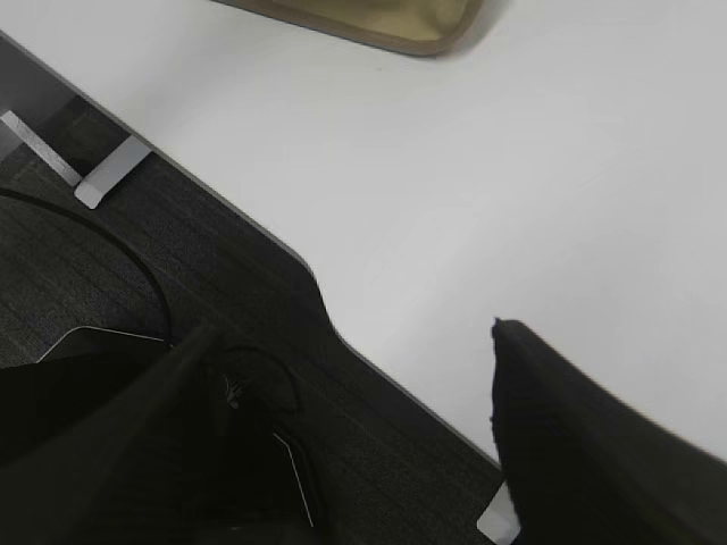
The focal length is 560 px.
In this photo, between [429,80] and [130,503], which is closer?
[130,503]

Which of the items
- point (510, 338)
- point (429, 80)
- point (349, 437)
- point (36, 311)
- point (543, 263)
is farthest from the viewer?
point (36, 311)

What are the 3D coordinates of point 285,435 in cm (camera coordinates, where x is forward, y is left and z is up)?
(100.6, 14.4, -33.0)

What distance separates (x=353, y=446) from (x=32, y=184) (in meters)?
0.90

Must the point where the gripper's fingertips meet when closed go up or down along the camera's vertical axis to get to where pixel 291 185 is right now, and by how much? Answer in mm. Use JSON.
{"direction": "up", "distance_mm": 67}

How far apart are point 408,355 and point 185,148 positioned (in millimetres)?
193

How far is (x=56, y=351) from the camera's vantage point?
1107 mm

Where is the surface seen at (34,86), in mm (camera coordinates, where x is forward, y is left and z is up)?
(1225, 722, 360)

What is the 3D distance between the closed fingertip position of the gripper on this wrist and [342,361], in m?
0.95

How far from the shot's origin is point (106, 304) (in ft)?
3.76

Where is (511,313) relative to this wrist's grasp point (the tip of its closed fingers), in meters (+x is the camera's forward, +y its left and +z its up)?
(0.188, -0.082, -0.009)

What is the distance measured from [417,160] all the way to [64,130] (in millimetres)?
1202

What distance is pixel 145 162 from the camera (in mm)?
1217

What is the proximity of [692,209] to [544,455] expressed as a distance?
11.50 inches

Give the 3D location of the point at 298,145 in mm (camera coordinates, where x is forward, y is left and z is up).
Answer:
(354, 43, 67)

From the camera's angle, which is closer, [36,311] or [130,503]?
[130,503]

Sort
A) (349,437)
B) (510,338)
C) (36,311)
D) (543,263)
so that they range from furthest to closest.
(36,311) → (349,437) → (543,263) → (510,338)

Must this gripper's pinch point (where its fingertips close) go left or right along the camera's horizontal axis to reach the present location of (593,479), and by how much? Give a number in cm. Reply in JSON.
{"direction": "right", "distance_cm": 3.0}

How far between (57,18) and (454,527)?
35.94 inches

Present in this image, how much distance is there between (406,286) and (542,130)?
13.4cm

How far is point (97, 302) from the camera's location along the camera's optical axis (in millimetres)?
1151

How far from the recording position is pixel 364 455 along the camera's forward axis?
993mm

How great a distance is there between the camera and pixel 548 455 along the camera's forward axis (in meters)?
0.09

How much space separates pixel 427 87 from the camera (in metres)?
0.36

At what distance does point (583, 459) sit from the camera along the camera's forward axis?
76mm

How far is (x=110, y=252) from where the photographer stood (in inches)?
46.55

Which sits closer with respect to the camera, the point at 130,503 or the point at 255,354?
the point at 130,503
